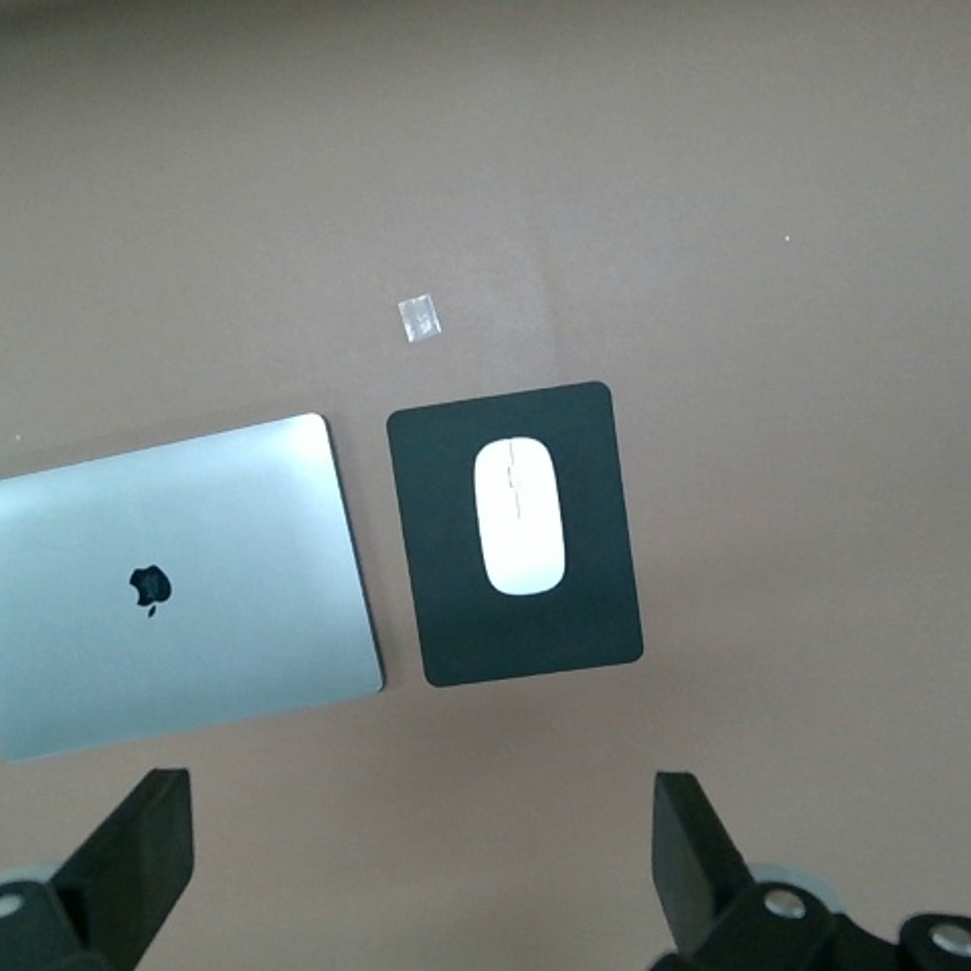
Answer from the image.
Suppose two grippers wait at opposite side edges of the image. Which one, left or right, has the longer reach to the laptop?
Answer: Right.
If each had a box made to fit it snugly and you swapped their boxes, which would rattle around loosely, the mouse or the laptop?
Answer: The mouse.
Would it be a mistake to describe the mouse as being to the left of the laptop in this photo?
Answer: Yes.
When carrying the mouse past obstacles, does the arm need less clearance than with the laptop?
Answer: Yes.
